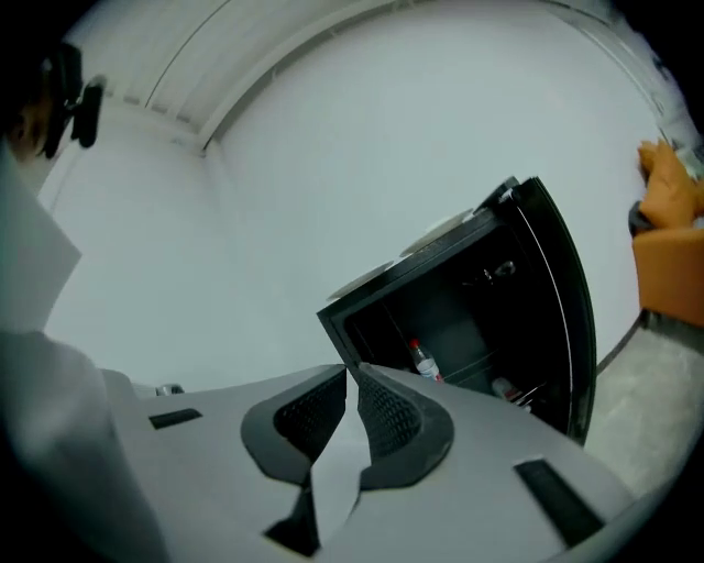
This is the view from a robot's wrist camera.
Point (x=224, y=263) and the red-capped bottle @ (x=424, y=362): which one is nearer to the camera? The red-capped bottle @ (x=424, y=362).
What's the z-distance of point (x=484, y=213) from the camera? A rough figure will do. About 201 mm.
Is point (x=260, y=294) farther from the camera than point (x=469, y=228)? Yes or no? Yes.
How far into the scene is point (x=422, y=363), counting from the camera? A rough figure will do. About 486 mm.
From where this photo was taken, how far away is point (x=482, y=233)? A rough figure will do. About 204 mm.
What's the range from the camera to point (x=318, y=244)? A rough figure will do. About 672 mm.
